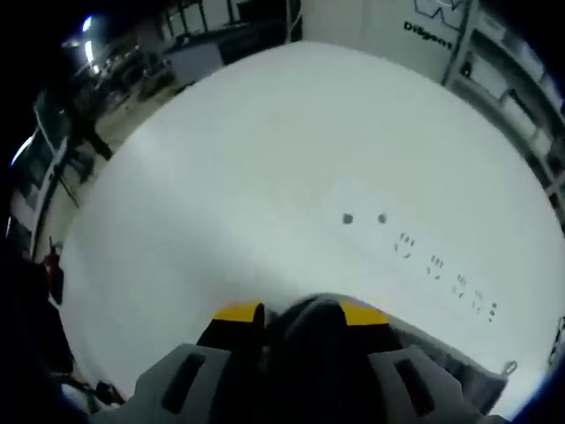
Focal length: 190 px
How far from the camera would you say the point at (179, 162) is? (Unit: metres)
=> 0.213
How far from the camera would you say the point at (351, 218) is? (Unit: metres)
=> 0.168
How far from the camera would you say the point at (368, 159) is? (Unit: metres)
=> 0.196
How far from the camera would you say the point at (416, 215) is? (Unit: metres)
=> 0.165
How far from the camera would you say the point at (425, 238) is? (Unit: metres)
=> 0.154
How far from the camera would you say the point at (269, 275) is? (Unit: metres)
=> 0.152
